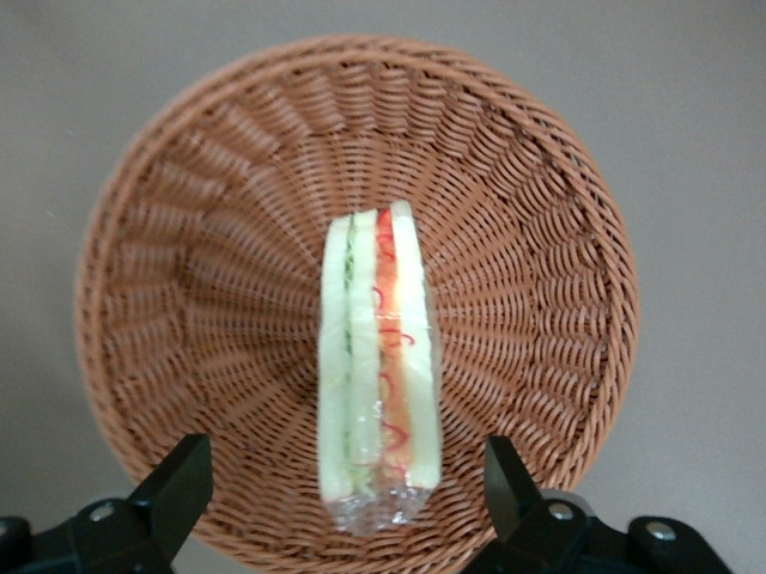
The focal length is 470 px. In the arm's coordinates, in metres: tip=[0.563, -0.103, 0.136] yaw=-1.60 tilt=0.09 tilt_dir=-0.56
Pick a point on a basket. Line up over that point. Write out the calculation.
Basket: pixel (217, 275)
Spot straight below the gripper: (352, 426)
Offset right in the picture ≈ -0.083 m
Offset up in the picture ≈ 0.054 m
Picture right, in the arm's axes = (cos(yaw), sin(yaw)) = (cos(-1.60), sin(-1.60)) = (-0.029, -1.000)
Picture up, in the arm's axes = (-sin(yaw), cos(yaw)) = (1.000, -0.029)
Move = offset right × picture right + offset up × picture up = -0.083 × (-0.029, -1.000) + 0.054 × (1.000, -0.029) = (0.056, 0.081) m
New position = tip + move = (0.563, -0.103) + (0.056, 0.081) = (0.619, -0.022) m
Distance to move = √(0.056² + 0.081²) = 0.098 m
Lined up before the move (within 0.02 m)? 0.098 ≥ 0.02, so no
